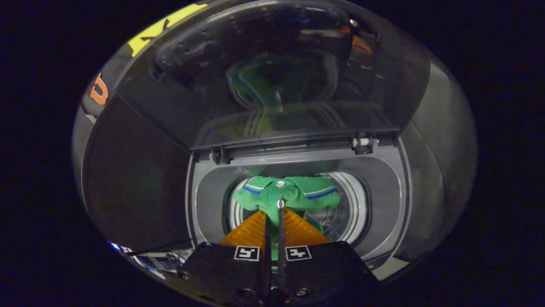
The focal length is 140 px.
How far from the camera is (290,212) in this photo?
4.77 inches

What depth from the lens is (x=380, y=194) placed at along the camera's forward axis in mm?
149

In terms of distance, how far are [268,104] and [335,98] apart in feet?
0.23

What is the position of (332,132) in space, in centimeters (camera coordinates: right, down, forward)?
(7.6, -3.4, 17.1)

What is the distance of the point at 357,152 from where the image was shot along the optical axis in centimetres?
16.6

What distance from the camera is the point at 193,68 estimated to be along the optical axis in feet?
0.27

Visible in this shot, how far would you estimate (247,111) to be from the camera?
0.472ft

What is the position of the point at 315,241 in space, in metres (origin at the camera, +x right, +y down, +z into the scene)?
(0.026, 0.067, 0.071)

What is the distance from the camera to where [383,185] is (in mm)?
148

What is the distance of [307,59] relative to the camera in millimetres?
82

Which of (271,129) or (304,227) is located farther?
(271,129)

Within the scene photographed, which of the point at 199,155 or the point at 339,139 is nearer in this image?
the point at 339,139

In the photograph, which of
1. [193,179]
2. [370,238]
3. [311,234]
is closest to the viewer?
[311,234]

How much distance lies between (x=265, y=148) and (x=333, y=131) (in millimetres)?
101

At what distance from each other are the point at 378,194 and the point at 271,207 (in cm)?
15.9

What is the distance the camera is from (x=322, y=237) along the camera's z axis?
7.6cm

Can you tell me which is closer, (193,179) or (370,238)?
(370,238)

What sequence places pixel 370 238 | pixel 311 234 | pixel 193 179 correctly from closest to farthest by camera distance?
pixel 311 234, pixel 370 238, pixel 193 179

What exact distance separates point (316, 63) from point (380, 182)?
19.1 cm

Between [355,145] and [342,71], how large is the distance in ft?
0.38

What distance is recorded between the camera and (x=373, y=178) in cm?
16.8

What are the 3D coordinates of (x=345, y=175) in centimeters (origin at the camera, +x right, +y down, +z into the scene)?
(11.6, 3.8, 20.7)

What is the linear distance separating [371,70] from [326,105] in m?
0.07
